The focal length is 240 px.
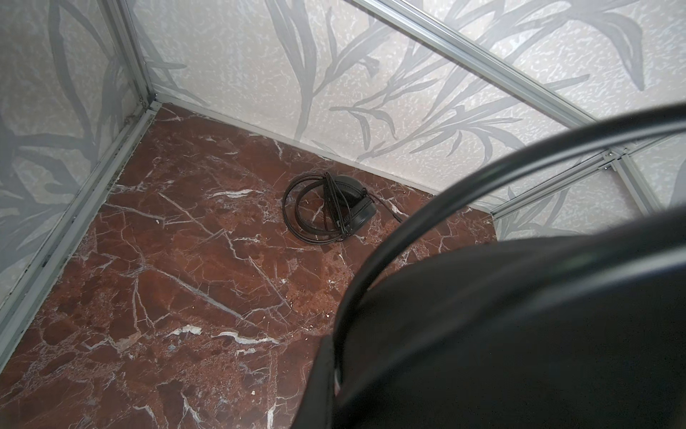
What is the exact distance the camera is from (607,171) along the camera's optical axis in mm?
673

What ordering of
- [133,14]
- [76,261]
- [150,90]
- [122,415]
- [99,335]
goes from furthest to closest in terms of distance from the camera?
[150,90] → [133,14] → [76,261] → [99,335] → [122,415]

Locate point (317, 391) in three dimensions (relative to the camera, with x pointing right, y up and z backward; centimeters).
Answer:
(-0.7, -4.6, -6.7)

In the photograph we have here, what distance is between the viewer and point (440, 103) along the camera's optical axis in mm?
603

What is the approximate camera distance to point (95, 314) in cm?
40.5

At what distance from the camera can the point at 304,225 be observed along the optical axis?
22.90 inches

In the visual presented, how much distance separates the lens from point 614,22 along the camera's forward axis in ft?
1.438

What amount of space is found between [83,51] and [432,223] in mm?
685

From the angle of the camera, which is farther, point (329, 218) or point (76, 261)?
point (329, 218)

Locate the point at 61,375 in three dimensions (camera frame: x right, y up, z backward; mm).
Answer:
(-425, -230, -364)

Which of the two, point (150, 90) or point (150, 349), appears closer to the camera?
point (150, 349)

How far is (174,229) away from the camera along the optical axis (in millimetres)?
500

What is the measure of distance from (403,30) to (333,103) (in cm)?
21.8

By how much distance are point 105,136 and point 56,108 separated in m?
0.130

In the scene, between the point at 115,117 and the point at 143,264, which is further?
the point at 115,117

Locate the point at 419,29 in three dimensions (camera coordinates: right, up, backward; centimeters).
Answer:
(14.5, 31.7, -44.4)

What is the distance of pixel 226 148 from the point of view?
2.028 ft

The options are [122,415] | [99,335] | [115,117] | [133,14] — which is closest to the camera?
[122,415]

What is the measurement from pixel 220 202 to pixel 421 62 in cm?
53.8

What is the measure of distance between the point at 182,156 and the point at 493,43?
28.12 inches

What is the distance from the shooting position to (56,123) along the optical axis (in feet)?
1.393

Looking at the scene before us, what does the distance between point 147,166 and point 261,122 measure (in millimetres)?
292

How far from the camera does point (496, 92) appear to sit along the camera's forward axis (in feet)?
1.865
